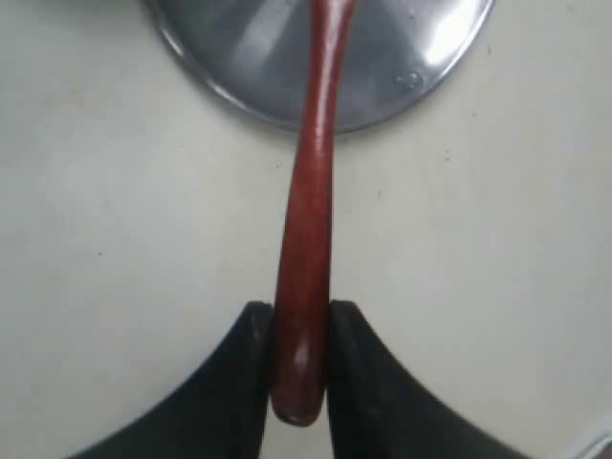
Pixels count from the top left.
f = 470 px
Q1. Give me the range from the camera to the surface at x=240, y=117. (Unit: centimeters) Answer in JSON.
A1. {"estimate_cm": 24.6}

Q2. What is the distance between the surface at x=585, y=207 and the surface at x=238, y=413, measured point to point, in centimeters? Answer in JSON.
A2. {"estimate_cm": 43.1}

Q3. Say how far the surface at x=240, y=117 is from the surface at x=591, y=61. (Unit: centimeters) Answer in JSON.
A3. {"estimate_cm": 27.5}

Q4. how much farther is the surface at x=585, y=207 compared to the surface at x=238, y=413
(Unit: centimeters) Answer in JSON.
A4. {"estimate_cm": 34.6}

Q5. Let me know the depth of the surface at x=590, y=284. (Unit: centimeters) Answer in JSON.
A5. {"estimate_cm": 46.6}

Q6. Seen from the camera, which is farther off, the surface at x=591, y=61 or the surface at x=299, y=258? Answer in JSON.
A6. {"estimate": "surface at x=591, y=61"}

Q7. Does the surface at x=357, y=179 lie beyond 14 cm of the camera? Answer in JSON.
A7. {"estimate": true}

